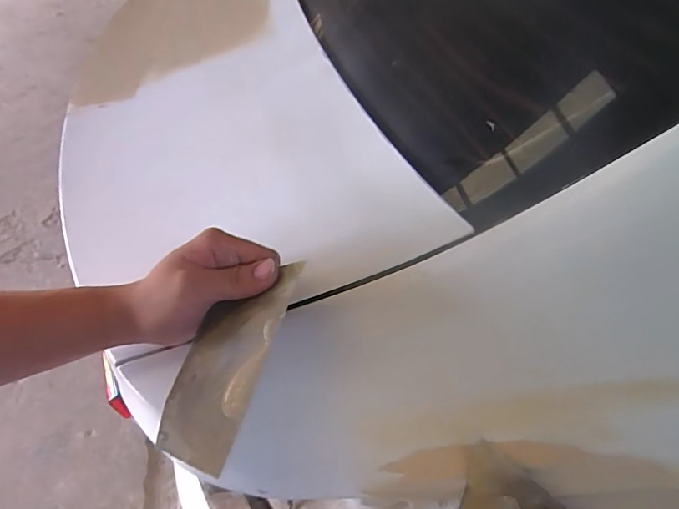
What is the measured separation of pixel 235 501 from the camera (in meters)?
0.53

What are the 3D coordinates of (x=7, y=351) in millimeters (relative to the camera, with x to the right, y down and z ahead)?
(-247, 73, 351)

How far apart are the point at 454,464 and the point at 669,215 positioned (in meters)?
0.23

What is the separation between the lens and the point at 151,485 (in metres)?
1.35

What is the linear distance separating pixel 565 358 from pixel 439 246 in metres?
0.12

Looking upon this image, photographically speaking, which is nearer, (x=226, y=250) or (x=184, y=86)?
(x=226, y=250)

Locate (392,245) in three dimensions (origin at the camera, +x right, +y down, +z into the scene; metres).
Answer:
(0.043, -0.007, 0.388)

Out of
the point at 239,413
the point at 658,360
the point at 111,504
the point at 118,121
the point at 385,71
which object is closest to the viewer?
the point at 239,413

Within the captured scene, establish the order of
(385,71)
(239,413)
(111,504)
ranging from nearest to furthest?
1. (239,413)
2. (385,71)
3. (111,504)

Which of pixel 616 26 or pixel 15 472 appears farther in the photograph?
pixel 15 472

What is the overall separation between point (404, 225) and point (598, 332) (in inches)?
6.44

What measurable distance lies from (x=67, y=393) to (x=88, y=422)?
142mm

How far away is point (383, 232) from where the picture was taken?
0.40m

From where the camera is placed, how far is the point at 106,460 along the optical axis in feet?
4.66

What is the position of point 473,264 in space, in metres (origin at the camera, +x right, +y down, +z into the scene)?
(0.102, 0.008, 0.360)

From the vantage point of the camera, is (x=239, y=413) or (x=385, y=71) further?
(x=385, y=71)

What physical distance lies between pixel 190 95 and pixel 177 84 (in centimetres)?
4.4

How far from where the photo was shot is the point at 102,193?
23.46 inches

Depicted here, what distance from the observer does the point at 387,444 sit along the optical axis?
13.53 inches

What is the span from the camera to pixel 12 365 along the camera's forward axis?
13.92 inches

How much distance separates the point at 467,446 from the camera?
1.104 ft

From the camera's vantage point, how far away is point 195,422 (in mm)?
306

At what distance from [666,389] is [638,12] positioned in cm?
30.1
